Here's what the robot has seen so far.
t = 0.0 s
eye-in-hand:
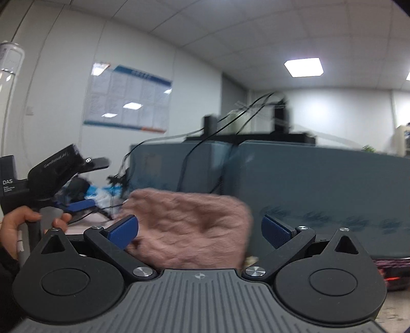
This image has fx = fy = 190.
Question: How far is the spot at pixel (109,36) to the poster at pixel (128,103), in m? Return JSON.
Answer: {"value_m": 0.97}

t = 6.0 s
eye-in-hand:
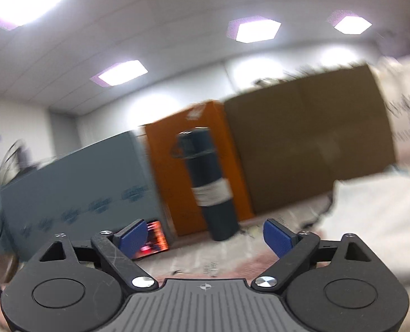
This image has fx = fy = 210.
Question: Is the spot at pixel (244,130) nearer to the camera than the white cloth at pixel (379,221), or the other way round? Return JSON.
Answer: {"value": "white cloth at pixel (379,221)"}

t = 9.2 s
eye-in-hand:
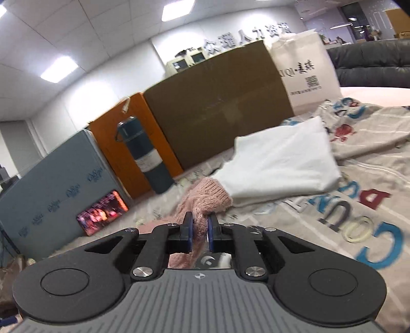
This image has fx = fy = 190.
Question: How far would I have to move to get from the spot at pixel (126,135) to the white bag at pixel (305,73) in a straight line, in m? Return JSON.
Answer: {"value_m": 0.62}

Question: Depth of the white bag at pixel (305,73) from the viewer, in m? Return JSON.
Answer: {"value_m": 0.54}

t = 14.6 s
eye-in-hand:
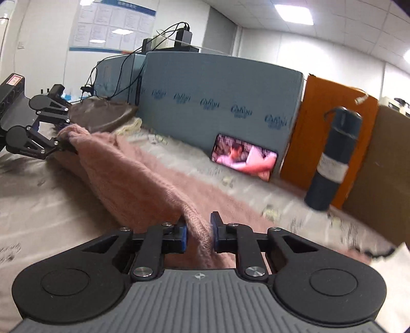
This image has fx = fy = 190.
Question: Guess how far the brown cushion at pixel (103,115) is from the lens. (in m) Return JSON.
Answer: {"value_m": 0.48}

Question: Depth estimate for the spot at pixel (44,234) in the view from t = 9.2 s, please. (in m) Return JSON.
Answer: {"value_m": 0.44}

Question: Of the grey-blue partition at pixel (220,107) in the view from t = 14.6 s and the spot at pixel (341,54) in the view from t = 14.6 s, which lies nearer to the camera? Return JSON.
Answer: {"value": "grey-blue partition at pixel (220,107) in the view from t = 14.6 s"}

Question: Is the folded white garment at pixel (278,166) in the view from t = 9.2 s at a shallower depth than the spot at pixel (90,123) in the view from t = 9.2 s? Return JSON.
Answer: {"value": true}

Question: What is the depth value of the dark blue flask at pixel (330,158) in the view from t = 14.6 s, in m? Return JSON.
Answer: {"value_m": 0.31}

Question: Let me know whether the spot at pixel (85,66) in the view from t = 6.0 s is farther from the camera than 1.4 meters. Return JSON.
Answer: {"value": true}

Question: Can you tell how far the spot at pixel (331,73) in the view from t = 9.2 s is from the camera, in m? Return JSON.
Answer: {"value_m": 0.48}

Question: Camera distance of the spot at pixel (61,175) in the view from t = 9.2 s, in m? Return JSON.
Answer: {"value_m": 0.45}

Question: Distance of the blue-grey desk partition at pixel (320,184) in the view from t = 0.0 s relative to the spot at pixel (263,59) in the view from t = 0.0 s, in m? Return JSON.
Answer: {"value_m": 3.15}

